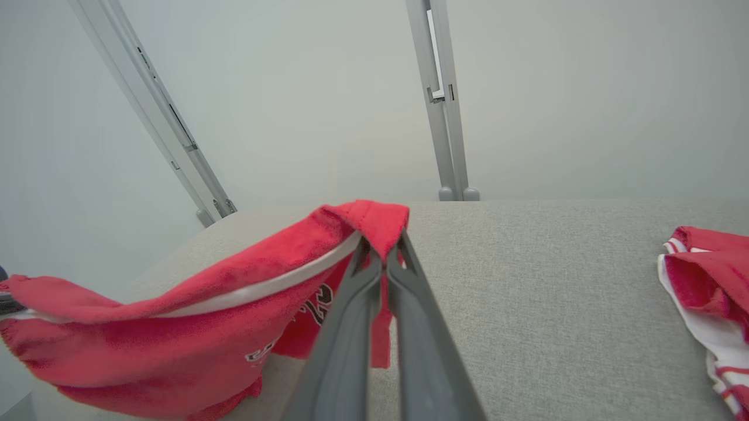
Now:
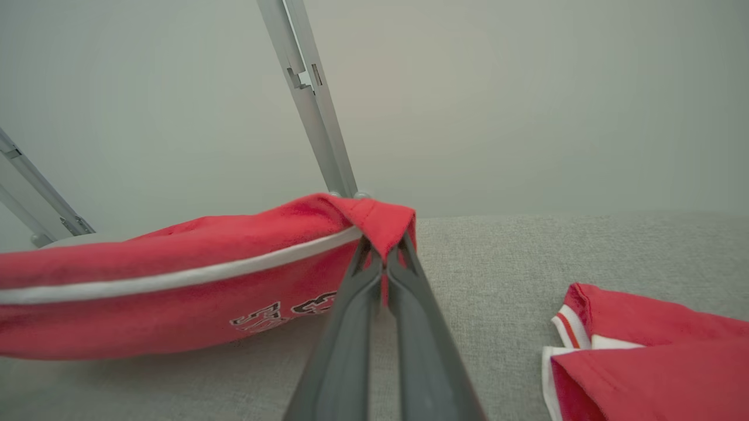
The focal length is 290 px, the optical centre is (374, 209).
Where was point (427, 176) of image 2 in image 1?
[535, 177]
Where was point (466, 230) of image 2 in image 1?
[589, 203]
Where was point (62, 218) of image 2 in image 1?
[215, 200]
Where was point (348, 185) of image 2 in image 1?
[460, 182]
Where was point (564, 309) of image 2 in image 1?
[672, 239]
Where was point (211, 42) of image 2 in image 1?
[369, 68]
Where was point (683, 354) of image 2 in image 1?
out of view
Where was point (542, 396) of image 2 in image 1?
[657, 281]
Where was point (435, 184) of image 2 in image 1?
[542, 184]
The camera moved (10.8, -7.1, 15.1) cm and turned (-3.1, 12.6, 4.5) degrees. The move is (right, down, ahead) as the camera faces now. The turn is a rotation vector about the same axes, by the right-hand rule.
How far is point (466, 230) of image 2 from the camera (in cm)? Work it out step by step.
In image 1: (589, 203)
Lens distortion: small
Without the rotation = (589, 203) rotated by (3.1, -12.6, -4.5) degrees = (502, 176)
Shift in y = 176 − 230 = -54 px
Pixels from centre = 176 − 209 = -33 px
Depth = (focal length × move down − pixels from centre × move ahead) ÷ shift = (290 × (-7.1) − (-33) × 15.1) ÷ (-54) = (-2059 − (-498.3)) ÷ (-54) = -1560.7 ÷ (-54) = 28.9 cm
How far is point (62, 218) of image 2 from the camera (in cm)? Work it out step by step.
In image 1: (215, 200)
Lens distortion: too large to triangulate
Depth ≈ 98.9 cm
